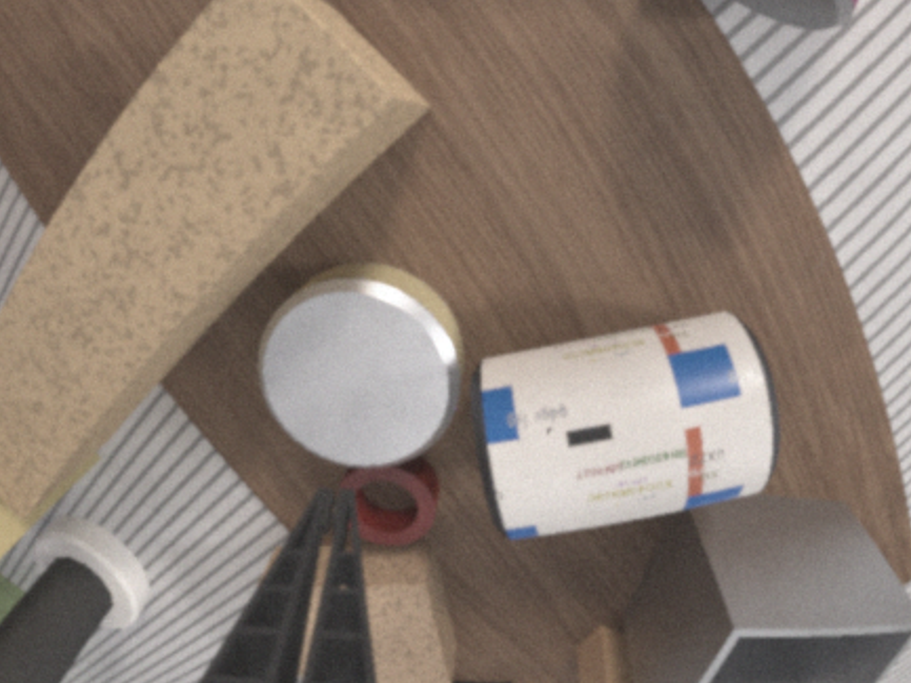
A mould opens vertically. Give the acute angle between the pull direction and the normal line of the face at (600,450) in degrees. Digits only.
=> 20
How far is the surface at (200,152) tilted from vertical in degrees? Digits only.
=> 90
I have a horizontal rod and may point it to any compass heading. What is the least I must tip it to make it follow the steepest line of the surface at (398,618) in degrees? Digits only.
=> 0
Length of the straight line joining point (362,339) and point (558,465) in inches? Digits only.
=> 3.5
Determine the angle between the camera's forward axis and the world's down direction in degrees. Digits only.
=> 21
